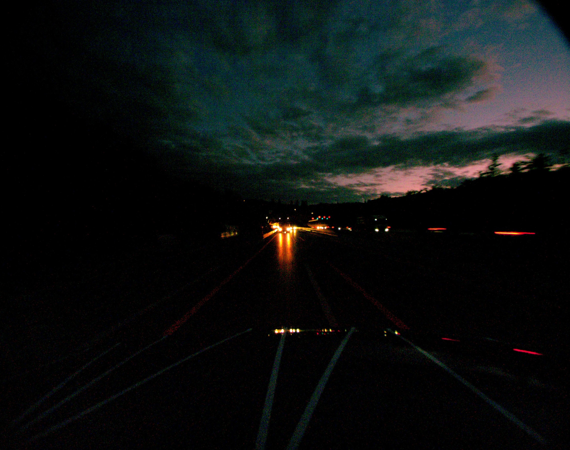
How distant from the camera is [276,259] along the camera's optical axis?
10041mm

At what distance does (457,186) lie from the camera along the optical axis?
188 ft

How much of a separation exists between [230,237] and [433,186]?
65.4 m

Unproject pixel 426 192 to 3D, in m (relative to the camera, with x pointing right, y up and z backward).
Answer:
(48.13, 12.10, -68.88)

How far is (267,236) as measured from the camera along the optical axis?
2938 cm

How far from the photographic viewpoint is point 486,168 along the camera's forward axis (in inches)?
1819

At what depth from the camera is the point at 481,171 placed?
156 feet

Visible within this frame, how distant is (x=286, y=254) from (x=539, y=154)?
55.1 metres

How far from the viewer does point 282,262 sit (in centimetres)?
909

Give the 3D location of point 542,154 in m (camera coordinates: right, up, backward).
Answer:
(47.18, 13.45, -36.82)

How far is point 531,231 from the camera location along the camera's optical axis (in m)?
17.5

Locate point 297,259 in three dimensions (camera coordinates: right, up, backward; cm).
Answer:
(54, -160, -983)

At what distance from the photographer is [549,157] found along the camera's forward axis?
112 ft

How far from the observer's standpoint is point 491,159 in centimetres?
4431

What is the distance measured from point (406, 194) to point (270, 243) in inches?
2795
